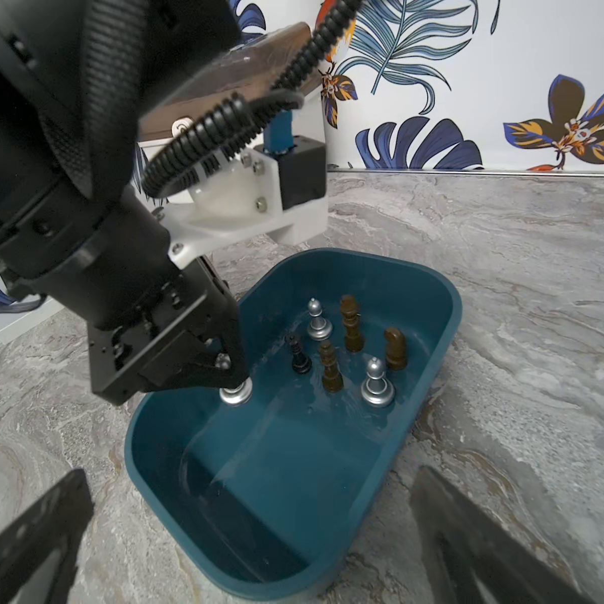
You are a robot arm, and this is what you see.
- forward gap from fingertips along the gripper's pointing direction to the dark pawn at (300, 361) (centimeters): 18.5
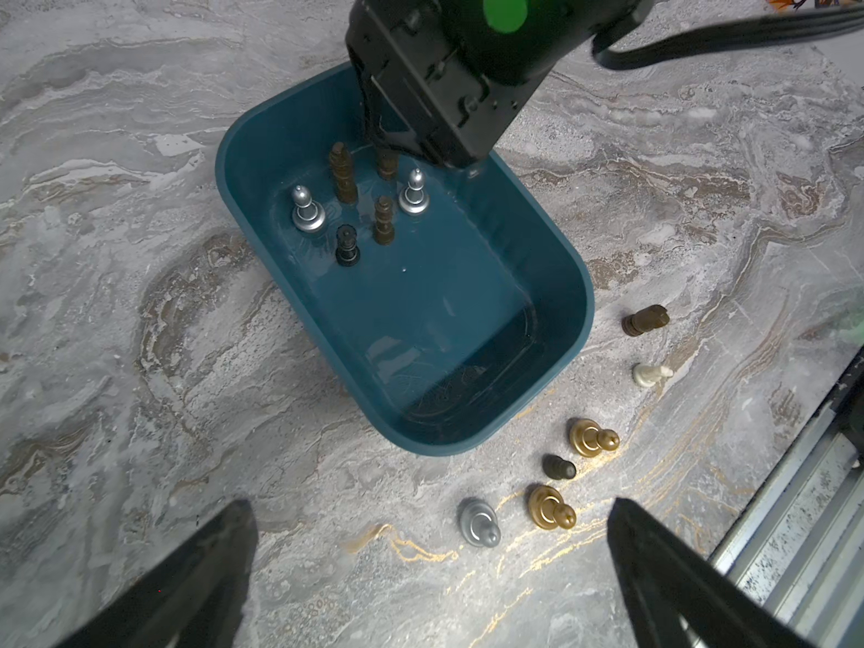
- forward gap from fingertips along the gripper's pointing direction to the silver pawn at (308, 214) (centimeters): 21.5
